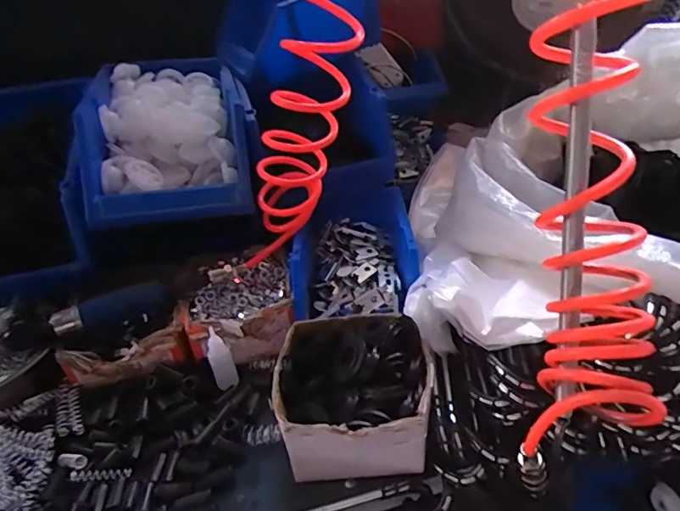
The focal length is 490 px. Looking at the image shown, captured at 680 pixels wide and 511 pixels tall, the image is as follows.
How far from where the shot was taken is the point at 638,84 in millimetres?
541

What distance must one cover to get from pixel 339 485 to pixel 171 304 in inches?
12.31

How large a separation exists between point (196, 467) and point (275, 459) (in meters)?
0.076

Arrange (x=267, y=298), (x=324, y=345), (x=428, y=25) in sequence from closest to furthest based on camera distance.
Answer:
(x=324, y=345) < (x=267, y=298) < (x=428, y=25)

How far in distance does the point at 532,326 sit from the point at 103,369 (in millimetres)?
460

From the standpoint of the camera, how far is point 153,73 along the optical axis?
79.4 centimetres

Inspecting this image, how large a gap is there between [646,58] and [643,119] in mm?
68

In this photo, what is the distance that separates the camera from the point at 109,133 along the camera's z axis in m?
0.664

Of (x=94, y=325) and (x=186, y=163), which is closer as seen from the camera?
(x=94, y=325)

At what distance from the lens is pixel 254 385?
565mm

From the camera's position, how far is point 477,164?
61.5 cm

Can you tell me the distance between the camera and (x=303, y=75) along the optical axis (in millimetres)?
755

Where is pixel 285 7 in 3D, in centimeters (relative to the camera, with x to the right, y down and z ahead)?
(-7.2, -32.8, 64.7)

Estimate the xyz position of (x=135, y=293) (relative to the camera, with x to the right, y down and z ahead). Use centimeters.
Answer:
(-25.9, 4.8, 61.9)

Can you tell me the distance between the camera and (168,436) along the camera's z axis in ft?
1.671

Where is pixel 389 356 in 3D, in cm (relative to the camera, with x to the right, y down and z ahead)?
(4.7, 9.6, 46.2)

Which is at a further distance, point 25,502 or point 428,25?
point 428,25

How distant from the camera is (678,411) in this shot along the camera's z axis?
0.403 metres

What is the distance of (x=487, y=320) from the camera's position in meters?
0.464

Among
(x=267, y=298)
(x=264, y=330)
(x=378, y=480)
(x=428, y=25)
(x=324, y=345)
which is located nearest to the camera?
(x=378, y=480)

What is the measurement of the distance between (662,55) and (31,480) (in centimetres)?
77.3

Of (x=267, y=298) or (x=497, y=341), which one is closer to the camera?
(x=497, y=341)

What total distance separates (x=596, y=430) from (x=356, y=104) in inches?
19.72
